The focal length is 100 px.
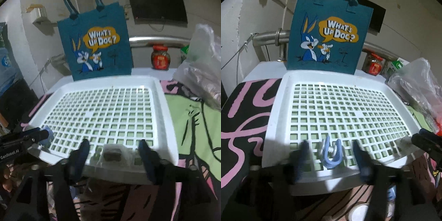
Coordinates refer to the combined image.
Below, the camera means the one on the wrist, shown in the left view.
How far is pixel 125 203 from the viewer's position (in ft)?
0.317

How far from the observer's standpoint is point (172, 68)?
0.412 m

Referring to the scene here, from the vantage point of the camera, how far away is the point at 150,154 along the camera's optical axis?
0.276 ft

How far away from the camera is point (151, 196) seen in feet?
0.311

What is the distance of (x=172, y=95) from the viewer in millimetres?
240

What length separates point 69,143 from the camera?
7.01 inches

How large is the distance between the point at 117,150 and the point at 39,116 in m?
0.237

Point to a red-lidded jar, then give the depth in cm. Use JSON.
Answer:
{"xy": [160, 57], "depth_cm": 33.7}

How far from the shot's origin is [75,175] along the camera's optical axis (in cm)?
6.7

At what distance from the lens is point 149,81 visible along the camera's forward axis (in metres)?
0.259

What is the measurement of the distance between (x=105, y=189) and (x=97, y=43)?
16.74 inches

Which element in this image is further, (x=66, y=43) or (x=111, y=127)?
(x=66, y=43)

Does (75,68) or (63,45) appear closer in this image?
(63,45)

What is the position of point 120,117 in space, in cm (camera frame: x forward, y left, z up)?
(20.3, -1.8, -1.3)

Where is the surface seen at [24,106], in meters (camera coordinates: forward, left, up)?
(0.405, 0.449, 0.024)

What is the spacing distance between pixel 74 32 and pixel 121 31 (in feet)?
0.608

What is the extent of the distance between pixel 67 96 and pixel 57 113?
83 millimetres

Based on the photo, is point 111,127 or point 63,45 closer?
point 111,127
